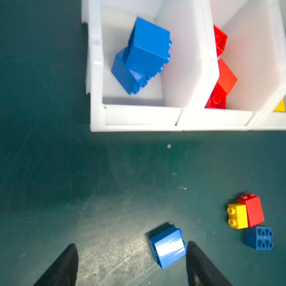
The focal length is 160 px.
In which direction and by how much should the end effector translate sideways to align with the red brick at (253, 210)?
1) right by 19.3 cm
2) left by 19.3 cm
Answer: 1
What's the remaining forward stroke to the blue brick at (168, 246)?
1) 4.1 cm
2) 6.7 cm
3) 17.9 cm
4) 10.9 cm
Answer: 2
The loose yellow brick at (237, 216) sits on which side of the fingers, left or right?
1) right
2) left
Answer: 1
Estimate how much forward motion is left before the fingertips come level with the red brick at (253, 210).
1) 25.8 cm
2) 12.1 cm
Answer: 2
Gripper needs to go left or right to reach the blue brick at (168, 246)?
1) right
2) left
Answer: 1
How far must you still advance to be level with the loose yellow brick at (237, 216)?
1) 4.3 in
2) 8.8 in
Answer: 1
